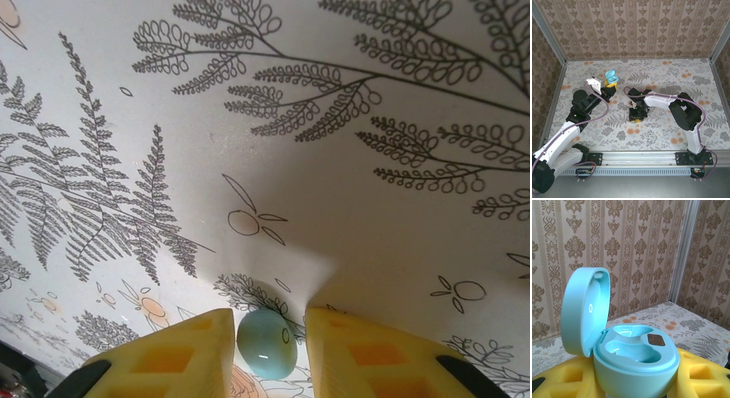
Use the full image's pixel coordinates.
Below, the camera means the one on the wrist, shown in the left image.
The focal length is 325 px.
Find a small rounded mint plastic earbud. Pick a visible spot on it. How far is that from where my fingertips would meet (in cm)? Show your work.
Where the fingertips would meet: pixel (271, 322), depth ≈ 9.3 cm
Small rounded mint plastic earbud: pixel (267, 342), depth ≈ 9.1 cm
Ahead = object depth - fingertip depth = 9.1 - 9.3 = -0.2 cm
Right of the fingertips ≈ -0.1 cm
Down from the fingertips ≈ 0.5 cm
Straight-line distance = √(ahead² + right² + down²) = √((-0.2)² + (-0.1)² + 0.5²) = 0.5 cm
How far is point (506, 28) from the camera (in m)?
0.04
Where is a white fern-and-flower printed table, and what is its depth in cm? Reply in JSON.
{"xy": [373, 183], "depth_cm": 6.3}
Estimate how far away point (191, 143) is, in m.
0.07
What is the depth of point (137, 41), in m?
0.07
